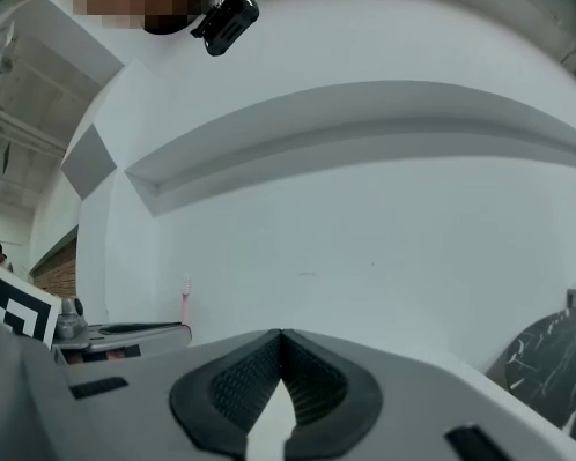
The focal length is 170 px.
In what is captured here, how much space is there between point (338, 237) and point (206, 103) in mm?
557

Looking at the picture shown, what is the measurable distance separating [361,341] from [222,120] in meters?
0.706

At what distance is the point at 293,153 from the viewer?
1.747 feet

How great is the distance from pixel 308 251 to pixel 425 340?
0.409 metres

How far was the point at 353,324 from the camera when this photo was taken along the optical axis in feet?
1.312

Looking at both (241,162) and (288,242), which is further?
(241,162)

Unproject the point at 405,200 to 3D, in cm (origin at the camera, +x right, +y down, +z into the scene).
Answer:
(32.3, -8.8, 43.7)

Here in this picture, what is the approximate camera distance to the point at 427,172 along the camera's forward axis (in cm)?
43.7

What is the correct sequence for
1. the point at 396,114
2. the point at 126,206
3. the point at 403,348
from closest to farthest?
the point at 403,348 → the point at 396,114 → the point at 126,206

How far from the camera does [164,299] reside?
20.85 inches

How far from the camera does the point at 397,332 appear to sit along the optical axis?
0.371 m

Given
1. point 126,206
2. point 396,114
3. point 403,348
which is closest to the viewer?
point 403,348

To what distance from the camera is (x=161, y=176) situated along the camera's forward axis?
1.975ft

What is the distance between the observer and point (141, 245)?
21.29 inches

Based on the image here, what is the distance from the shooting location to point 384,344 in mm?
370

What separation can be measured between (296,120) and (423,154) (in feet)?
1.311

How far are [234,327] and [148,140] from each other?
0.700 m

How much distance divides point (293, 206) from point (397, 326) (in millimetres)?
432

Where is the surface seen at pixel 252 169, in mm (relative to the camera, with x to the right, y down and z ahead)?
(-113, -200, 551)

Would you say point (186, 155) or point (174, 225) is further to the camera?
point (174, 225)

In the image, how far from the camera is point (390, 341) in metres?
0.370

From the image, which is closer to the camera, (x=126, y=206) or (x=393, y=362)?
(x=393, y=362)

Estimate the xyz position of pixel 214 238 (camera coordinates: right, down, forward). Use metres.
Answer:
(-0.234, 0.023, 0.530)
